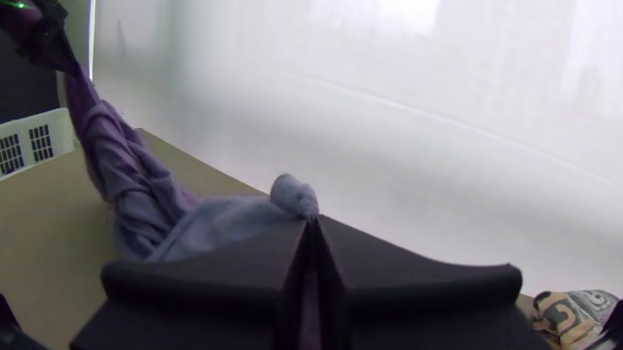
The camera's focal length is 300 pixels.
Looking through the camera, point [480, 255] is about 17 inches away.
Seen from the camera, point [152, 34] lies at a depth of 23 inches.
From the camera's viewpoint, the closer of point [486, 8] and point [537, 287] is point [486, 8].
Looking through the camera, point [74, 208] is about 15 inches away.
